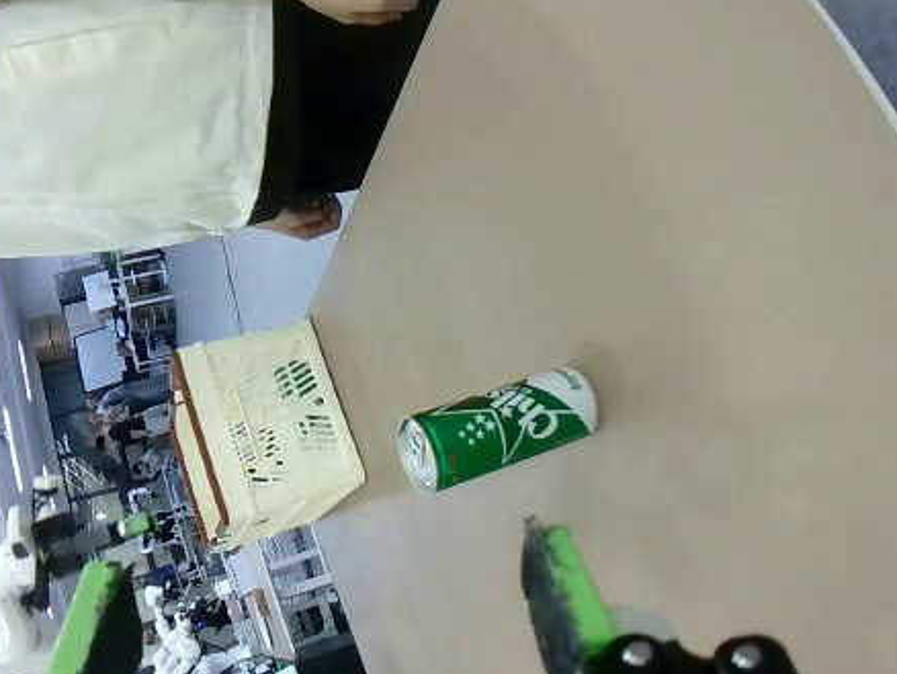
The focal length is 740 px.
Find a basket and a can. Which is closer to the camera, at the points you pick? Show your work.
Basket: at (263, 437), depth ≈ 97.6 cm
Can: at (463, 441), depth ≈ 45.2 cm
Comparison: 45.2 < 97.6
Closer: can
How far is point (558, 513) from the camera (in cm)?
57.4
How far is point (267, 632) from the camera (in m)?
3.348
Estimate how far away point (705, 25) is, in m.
0.326
